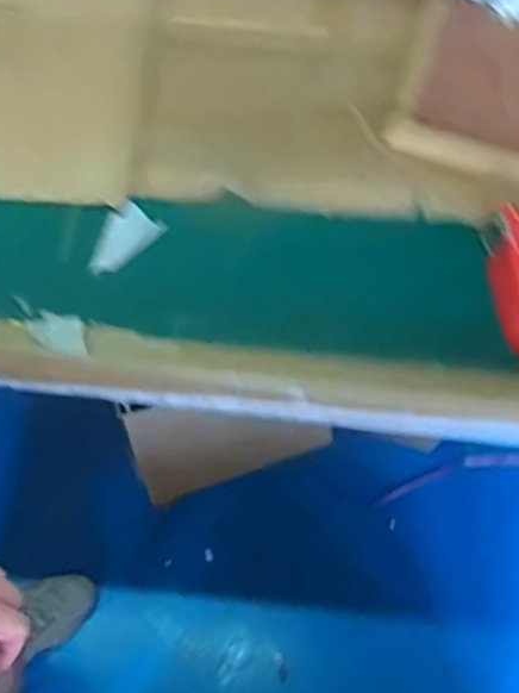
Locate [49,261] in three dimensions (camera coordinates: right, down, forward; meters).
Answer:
(-0.202, -0.082, 0.734)

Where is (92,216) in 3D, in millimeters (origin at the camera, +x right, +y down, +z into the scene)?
(-166, -130, 757)

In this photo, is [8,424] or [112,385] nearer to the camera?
[112,385]

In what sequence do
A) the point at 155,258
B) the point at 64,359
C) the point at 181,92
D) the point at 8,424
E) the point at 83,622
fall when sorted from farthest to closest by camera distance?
1. the point at 83,622
2. the point at 8,424
3. the point at 181,92
4. the point at 155,258
5. the point at 64,359

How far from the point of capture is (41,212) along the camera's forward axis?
2.470ft

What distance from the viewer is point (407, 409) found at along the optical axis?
700 millimetres

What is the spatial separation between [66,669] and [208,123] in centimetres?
92.1

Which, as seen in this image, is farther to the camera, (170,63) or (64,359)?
(170,63)

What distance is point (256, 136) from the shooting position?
812 millimetres

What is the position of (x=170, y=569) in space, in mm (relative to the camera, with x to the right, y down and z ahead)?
(-152, 381, 1325)

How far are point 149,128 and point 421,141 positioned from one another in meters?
0.290

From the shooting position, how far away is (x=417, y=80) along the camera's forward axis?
0.827 m

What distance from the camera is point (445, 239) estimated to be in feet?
2.576

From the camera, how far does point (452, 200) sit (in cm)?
78.4

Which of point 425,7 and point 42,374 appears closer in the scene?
point 42,374

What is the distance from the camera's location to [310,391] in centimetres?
68.6

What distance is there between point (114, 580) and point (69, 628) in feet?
0.361

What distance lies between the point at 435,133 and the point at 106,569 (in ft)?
2.811

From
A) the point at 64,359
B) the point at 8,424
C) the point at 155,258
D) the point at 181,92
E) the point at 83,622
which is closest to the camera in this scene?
the point at 64,359

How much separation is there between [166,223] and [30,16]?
318 millimetres

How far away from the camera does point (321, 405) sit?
27.10 inches

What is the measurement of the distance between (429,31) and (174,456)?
0.689 meters

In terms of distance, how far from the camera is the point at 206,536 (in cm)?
132.9
